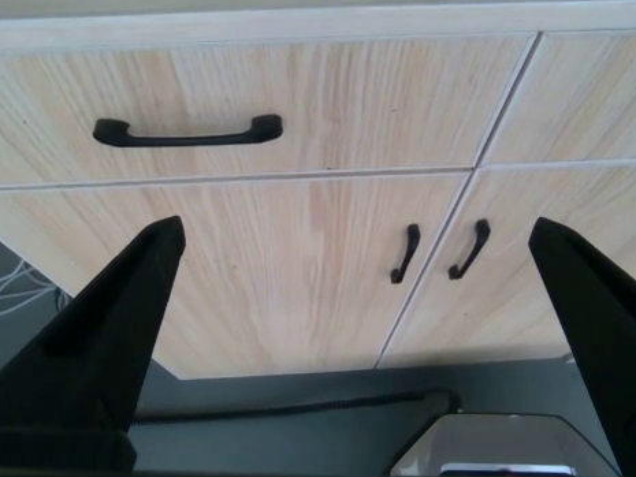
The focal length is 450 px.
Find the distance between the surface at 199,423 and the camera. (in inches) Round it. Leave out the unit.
39
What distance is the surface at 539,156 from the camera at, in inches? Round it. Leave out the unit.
15
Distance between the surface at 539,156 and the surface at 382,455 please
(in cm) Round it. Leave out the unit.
79
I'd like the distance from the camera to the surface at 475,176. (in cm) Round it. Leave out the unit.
39
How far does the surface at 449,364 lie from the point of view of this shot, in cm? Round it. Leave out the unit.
102
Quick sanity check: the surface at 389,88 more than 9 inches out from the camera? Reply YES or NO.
YES
